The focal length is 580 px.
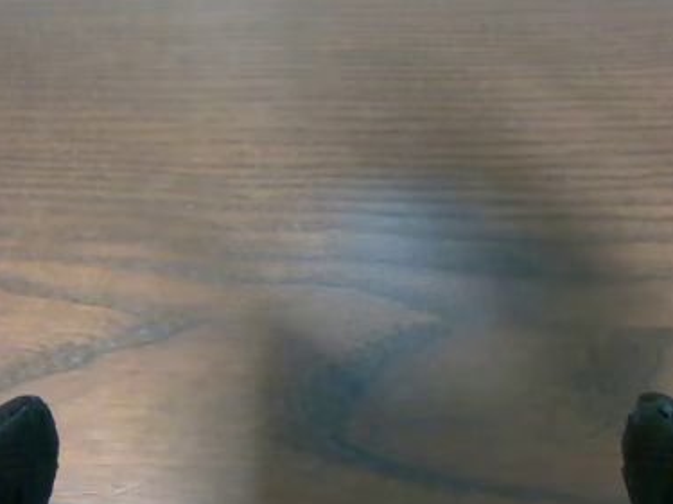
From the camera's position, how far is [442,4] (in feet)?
0.84

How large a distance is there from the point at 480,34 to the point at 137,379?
7.60 inches

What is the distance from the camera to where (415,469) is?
17.4cm

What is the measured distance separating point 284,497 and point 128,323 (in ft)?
0.25

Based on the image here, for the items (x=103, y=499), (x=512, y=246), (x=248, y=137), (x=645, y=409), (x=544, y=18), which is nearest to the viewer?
(x=645, y=409)

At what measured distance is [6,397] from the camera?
0.604ft

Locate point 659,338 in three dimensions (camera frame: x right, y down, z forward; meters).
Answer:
(0.105, 0.028, 0.190)

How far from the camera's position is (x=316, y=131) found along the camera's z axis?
226mm

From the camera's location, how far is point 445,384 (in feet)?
0.60

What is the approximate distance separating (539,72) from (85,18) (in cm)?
19.9

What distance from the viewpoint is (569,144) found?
22.2 cm

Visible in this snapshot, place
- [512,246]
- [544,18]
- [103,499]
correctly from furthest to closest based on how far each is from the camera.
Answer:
[544,18] > [512,246] > [103,499]

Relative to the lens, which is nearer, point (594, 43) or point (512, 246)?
point (512, 246)

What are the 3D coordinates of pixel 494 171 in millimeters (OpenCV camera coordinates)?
(59, -30, 217)

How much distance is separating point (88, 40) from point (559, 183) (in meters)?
0.20

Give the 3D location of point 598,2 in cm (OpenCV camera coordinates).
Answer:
(11.7, -11.1, 25.4)

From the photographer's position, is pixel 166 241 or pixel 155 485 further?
pixel 166 241

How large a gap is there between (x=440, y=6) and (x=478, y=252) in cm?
12.1

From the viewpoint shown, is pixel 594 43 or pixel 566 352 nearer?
pixel 566 352

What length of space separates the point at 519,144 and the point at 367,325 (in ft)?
0.31

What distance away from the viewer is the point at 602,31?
0.810ft

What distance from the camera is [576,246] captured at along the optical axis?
8.02 inches

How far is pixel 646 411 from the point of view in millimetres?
91
